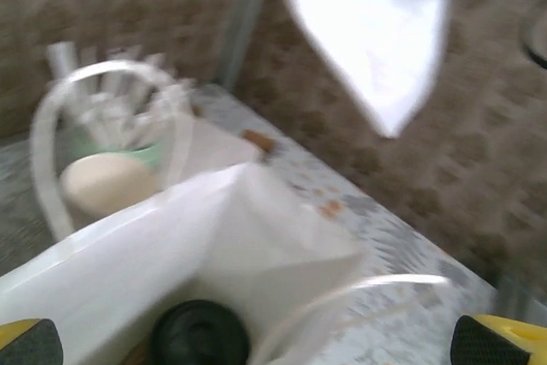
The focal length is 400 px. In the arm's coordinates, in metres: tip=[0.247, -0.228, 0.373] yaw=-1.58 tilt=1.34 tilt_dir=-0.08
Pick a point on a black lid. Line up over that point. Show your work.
Black lid: at (198, 348)
Going straight down, the gripper lands: below the image
Error right in the image: about 0.023 m
Error up in the image: about 0.121 m
Image right, in the arm's axes = (cos(yaw), sin(yaw)) = (cos(-1.58), sin(-1.58)) = (-0.009, -1.000)
Image up, in the arm's axes = (-sin(yaw), cos(yaw)) = (1.000, -0.009)
Move = error right * image right + error up * image up = 0.023 * (-0.009, -1.000) + 0.121 * (1.000, -0.009) = (0.121, -0.024) m
Goal = tip + move = (0.247, -0.228) + (0.121, -0.024) = (0.368, -0.252) m
Distance to move = sqrt(0.121^2 + (-0.024)^2) = 0.123 m
Lined up before moving (within 0.02 m)? 0.123 >= 0.02, so no
